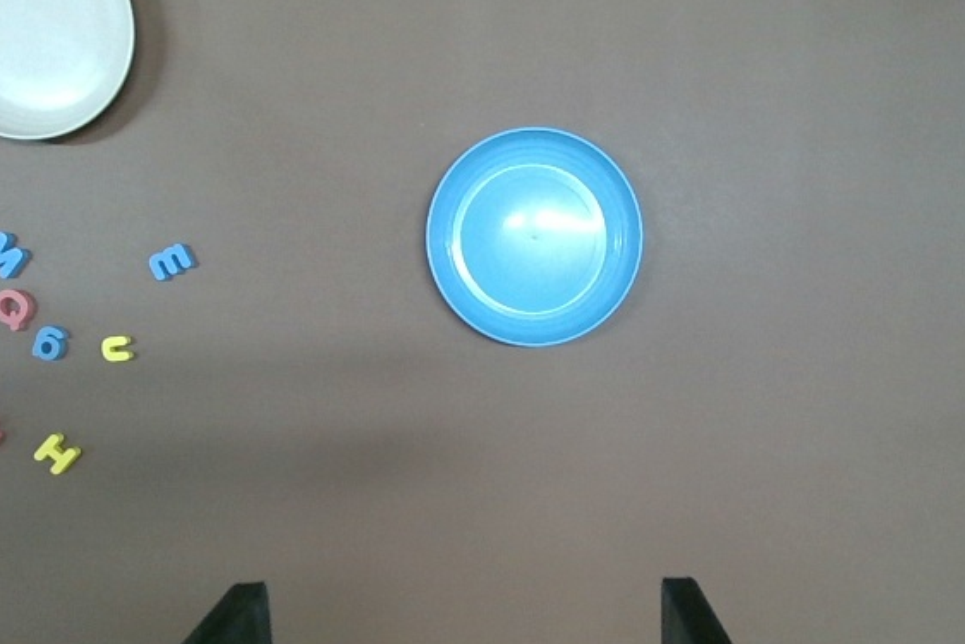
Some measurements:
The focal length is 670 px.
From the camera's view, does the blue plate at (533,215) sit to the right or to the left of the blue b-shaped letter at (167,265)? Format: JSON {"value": "right"}
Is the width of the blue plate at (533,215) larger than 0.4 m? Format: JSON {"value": false}
